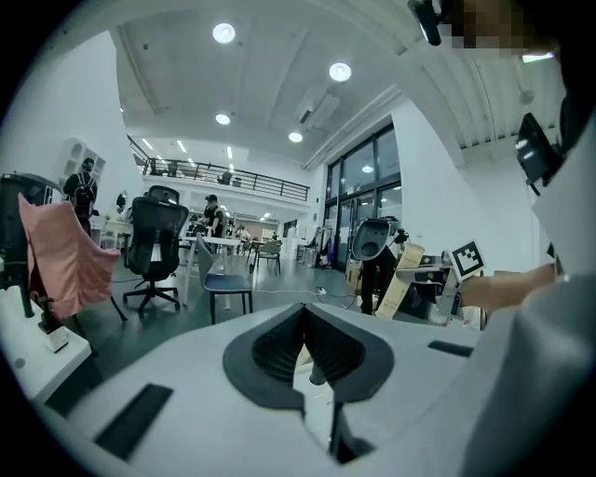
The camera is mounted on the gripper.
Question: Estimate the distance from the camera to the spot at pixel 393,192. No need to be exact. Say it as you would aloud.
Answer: Three hundred seven centimetres

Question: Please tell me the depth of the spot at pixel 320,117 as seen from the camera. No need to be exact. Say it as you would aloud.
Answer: Three hundred eighty-six centimetres

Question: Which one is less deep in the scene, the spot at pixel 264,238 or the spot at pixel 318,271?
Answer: The spot at pixel 318,271

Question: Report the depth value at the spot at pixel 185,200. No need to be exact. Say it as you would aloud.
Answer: Four hundred forty-eight centimetres

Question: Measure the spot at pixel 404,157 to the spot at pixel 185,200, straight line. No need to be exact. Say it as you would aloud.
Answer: Seven hundred three centimetres

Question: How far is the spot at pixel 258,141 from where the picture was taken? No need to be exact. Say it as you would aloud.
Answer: Five hundred forty-seven centimetres

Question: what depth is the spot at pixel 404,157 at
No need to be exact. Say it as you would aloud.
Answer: Two hundred forty-five centimetres

